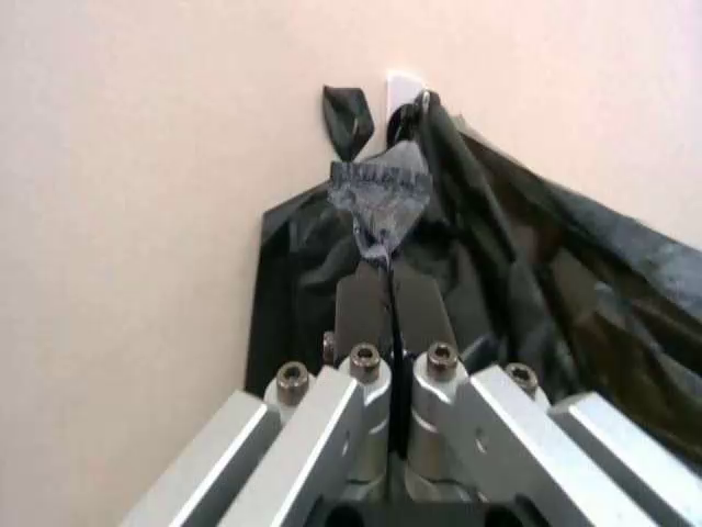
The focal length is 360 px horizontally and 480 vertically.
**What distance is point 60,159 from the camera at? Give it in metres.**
0.27m

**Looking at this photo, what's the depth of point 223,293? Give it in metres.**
0.32m

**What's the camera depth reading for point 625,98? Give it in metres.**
0.55m

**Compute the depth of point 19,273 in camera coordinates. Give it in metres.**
0.26m

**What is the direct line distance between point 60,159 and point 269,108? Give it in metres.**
0.17m

